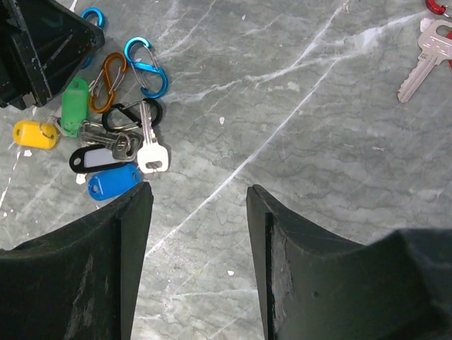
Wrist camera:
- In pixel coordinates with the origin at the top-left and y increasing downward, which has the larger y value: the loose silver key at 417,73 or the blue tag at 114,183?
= the blue tag
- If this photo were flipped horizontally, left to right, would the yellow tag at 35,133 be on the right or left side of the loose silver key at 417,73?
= right
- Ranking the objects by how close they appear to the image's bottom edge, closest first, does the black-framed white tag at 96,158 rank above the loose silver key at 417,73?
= yes
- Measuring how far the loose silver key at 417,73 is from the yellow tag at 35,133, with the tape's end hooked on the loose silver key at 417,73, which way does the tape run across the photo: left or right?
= left
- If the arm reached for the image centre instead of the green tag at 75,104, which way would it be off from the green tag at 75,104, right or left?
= right
